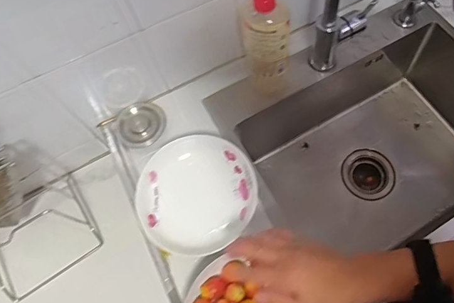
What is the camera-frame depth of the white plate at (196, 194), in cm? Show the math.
Opposite edges: (134, 196), (258, 197)
Actual size across the line of sight ≈ 18.7 cm
Apparent size = sqrt((258 - 134)^2 + (197 - 196)^2) = 124 px
Focal length ≈ 380 px
Distance = focal length * actual size / apparent size = 380 * 18.7 / 124 = 57.3 cm
